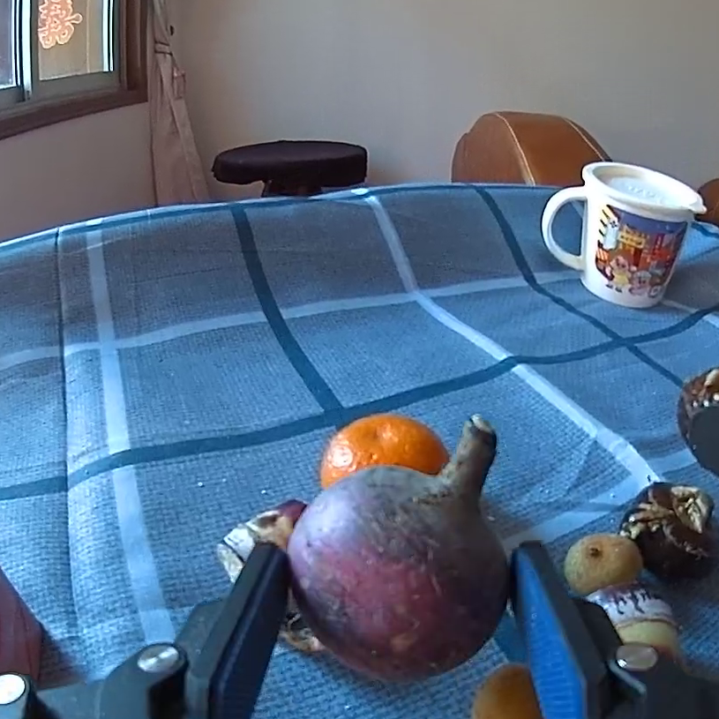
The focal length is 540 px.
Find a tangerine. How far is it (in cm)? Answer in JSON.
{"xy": [376, 439], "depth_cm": 19.2}
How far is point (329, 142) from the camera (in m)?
2.042
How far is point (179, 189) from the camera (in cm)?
205.0
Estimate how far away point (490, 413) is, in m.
0.268
